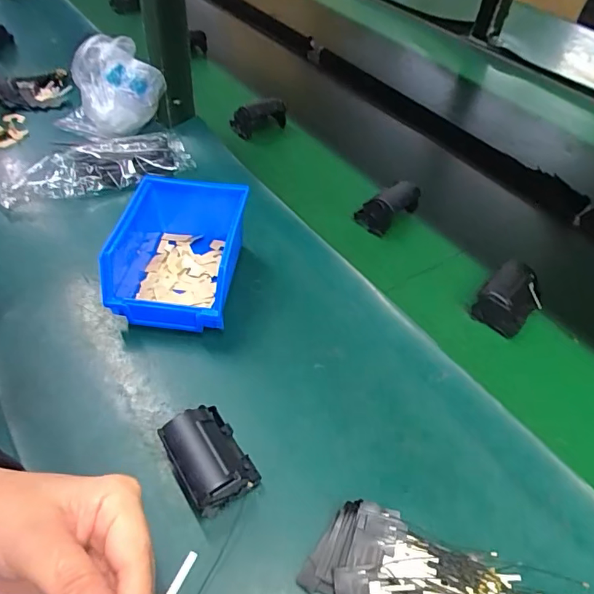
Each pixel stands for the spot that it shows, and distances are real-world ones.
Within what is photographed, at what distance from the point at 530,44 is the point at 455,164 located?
23.25 inches

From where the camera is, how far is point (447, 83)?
884 mm

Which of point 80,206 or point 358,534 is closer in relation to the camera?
point 358,534

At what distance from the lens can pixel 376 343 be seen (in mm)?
443

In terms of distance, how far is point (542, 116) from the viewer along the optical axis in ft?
2.652

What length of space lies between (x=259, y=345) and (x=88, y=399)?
5.95 inches

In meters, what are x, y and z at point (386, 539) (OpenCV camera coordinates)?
(0.060, 0.163, 0.322)

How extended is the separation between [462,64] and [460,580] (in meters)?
0.906

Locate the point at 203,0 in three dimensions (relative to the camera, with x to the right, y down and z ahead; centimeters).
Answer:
(-20.4, -64.9, 104.7)

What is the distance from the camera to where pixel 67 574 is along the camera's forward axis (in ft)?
0.636

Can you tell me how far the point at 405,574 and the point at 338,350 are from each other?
186 millimetres

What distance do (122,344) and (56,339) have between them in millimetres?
59

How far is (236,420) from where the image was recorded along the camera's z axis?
15.42 inches

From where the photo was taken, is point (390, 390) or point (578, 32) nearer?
point (390, 390)

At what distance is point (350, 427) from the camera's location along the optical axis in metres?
0.393

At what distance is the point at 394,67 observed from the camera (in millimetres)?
915

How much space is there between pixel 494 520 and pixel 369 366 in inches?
5.91

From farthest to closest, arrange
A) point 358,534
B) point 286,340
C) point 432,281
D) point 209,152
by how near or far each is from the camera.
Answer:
point 209,152 → point 432,281 → point 286,340 → point 358,534

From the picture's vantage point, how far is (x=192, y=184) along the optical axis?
472mm

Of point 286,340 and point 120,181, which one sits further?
point 120,181

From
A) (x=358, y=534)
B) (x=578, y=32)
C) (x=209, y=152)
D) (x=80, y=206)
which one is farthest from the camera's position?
(x=578, y=32)

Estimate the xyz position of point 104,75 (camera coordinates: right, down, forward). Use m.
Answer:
(-0.245, -0.282, 0.607)

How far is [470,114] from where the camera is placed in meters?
0.805
